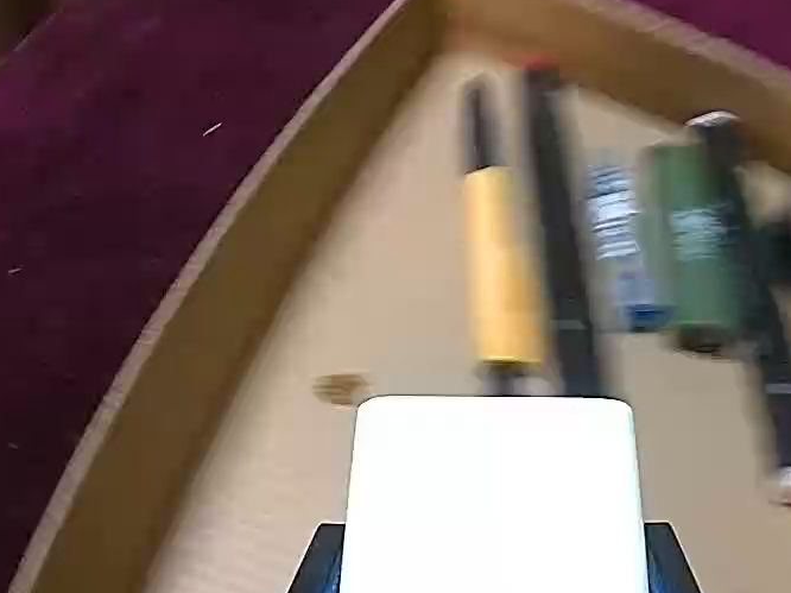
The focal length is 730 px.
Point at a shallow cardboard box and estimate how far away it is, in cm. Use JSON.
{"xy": [200, 295], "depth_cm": 13.8}
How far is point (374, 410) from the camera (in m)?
0.116
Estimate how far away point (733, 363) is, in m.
0.193
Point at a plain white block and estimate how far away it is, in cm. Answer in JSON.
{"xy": [497, 580], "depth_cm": 10.0}
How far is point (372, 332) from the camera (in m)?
0.174
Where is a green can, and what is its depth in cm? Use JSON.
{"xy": [698, 235], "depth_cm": 20.1}
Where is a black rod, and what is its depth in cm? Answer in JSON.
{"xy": [562, 235], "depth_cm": 19.1}
